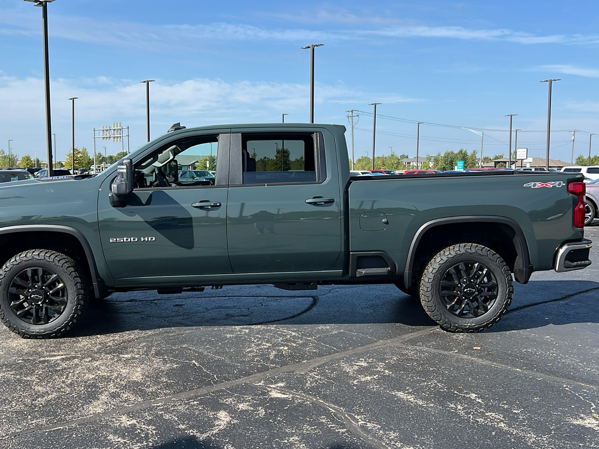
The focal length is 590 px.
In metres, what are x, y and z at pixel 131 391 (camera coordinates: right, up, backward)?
(-1.20, -1.19, -4.19)

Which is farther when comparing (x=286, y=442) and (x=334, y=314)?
(x=334, y=314)

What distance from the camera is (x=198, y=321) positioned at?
6188 mm

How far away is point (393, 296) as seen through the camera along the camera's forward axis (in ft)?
24.5

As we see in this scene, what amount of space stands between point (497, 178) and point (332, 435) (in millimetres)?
3120

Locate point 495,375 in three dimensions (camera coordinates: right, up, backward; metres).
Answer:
(1.50, -1.15, -4.59)

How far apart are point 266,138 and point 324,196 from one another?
2.65 feet

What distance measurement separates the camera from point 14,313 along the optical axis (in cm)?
539

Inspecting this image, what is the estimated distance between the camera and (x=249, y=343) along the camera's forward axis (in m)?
5.36

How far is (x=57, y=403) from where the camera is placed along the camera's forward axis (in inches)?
156

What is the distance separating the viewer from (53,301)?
547 cm

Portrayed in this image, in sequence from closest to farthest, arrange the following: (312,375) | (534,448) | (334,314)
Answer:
(534,448)
(312,375)
(334,314)

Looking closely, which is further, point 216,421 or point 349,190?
point 349,190

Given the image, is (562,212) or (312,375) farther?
(562,212)

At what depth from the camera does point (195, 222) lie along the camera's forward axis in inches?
209

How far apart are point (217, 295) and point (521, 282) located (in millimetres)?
3618

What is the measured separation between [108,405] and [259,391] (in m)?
1.04

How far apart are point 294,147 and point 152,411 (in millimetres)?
2830

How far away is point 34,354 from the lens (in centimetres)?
502

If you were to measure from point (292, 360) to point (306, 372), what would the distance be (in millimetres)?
312

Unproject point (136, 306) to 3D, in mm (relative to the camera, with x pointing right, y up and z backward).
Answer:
(-1917, -959, -6893)

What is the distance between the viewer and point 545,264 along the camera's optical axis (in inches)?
224

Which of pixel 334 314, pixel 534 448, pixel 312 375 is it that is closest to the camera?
pixel 534 448
